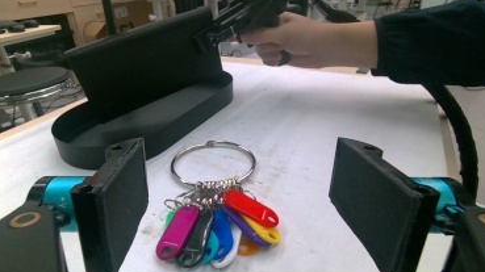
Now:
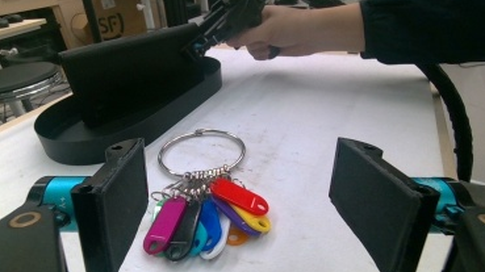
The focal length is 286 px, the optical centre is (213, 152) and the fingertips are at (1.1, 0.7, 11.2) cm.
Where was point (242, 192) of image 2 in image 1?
[253, 204]
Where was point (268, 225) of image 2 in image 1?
[278, 237]
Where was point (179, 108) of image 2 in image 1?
[191, 119]
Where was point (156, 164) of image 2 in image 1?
[168, 172]
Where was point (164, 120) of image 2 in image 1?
[176, 129]
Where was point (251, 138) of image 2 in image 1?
[262, 152]
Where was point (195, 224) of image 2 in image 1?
[207, 232]
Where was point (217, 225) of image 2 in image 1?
[229, 235]
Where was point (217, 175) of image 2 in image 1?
[228, 186]
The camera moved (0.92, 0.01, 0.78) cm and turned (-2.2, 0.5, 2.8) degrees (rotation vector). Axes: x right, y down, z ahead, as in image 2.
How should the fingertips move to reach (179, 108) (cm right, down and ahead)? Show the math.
Match in image 1: (191, 119)
Lens distortion: small
With the camera's turn undone = (191, 119) rotated by (2.2, -0.5, -2.8) degrees = (187, 109)
Shift in x = 187 − 179 = 8 px, too small to triangulate
Estimated depth ≈ 35.4 cm
Right of the camera = (x − centre x) × depth ÷ focal length = (179 − 213) × 35.4 ÷ 286 = -4.2 cm
Down from the camera = (y − centre y) × depth ÷ focal length = (108 − 152) × 35.4 ÷ 286 = -5.4 cm
From the fingertips = (right, down, depth) − fingertips = (-4.2, -5.4, 35.4) − (1.1, 0.7, 11.2) = (-5.3, -6.1, 24.2) cm
If I closed now, would that point be between the fingertips? no
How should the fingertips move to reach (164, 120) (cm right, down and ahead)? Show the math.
Match in image 1: (176, 129)
Lens distortion: small
With the camera's turn undone = (176, 129) rotated by (2.2, -0.5, -2.8) degrees = (172, 120)
Shift in x = 172 − 164 = 8 px, too small to triangulate
Estimated depth ≈ 33.4 cm
Right of the camera = (x − centre x) × depth ÷ focal length = (164 − 213) × 33.4 ÷ 286 = -5.7 cm
Down from the camera = (y − centre y) × depth ÷ focal length = (120 − 152) × 33.4 ÷ 286 = -3.7 cm
From the fingertips = (right, down, depth) − fingertips = (-5.7, -3.7, 33.4) − (1.1, 0.7, 11.2) = (-6.8, -4.4, 22.2) cm
If I closed now, would that point be between the fingertips? no
